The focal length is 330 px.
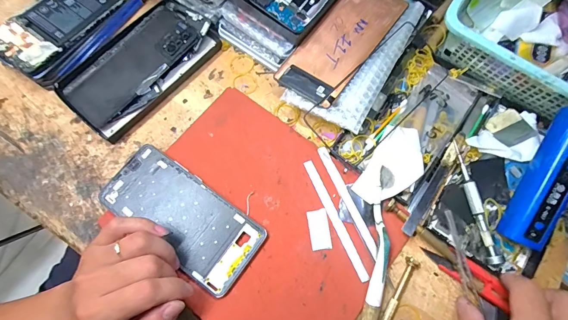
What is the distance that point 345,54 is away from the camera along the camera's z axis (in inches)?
14.07

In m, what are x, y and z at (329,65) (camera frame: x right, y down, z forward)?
(0.048, -0.100, 0.354)

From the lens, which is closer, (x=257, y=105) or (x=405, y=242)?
(x=405, y=242)

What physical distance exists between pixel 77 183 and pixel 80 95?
0.10m

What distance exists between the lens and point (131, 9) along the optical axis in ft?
1.35

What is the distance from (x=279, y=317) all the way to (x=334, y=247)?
83 millimetres

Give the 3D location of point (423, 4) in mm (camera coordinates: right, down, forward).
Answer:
(159, -176, 377)

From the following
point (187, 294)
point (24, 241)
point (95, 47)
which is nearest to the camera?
point (187, 294)

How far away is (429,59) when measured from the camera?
38.2 cm

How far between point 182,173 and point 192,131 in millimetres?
53

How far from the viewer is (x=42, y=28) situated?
14.83 inches

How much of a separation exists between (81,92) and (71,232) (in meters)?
0.16

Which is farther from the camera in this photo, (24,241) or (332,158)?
(24,241)

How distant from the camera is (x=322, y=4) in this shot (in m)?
0.37

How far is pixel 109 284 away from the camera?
0.849 feet

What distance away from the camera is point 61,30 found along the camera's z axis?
382 millimetres

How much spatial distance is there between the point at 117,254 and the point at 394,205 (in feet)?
0.84

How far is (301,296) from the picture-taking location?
31.5cm

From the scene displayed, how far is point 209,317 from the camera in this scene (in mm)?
306

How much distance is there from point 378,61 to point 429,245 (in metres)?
0.20

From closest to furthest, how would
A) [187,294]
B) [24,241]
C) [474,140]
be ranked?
1. [187,294]
2. [474,140]
3. [24,241]

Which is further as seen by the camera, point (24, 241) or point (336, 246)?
point (24, 241)

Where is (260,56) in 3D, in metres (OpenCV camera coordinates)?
(-0.027, -0.123, 0.396)
